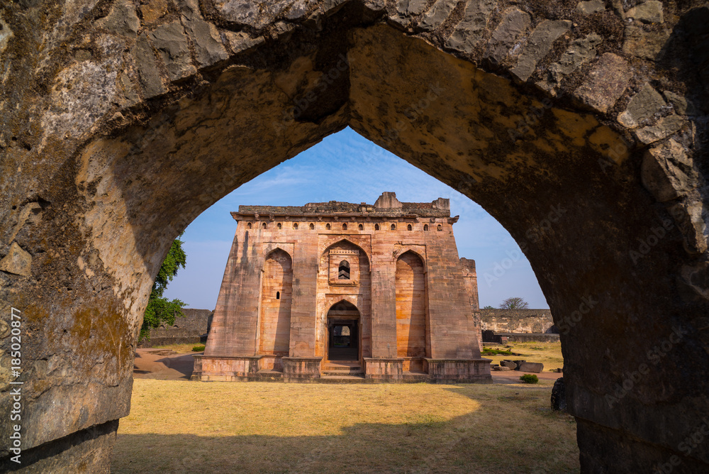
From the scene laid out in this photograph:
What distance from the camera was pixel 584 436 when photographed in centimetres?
291

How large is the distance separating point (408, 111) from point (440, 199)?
18995 mm

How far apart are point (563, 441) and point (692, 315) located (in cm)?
585

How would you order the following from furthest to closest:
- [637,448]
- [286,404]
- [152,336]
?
[152,336] > [286,404] > [637,448]

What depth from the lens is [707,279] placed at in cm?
180

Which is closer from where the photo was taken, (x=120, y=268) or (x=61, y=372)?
(x=61, y=372)

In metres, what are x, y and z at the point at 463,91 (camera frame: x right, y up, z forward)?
(0.67, 0.90, 2.32)

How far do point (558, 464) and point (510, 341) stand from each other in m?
32.9

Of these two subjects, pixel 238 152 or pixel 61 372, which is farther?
pixel 238 152

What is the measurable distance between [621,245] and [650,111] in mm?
739

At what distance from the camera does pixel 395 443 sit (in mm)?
6633

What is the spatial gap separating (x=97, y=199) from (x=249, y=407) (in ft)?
30.0

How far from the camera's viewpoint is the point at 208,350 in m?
16.6

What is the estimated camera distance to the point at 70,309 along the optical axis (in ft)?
7.11

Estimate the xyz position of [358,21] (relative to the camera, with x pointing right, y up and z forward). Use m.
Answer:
(0.02, 1.25, 2.19)

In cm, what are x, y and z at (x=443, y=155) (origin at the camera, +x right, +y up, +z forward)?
(71, 65, 301)

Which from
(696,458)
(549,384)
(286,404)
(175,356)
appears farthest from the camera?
(175,356)

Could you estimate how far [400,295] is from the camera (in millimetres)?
18516

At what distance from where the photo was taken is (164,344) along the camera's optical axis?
3181 cm

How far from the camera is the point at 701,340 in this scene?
1856 millimetres

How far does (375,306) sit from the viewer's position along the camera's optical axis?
17797 mm

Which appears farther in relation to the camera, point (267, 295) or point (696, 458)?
point (267, 295)

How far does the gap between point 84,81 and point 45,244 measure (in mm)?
880
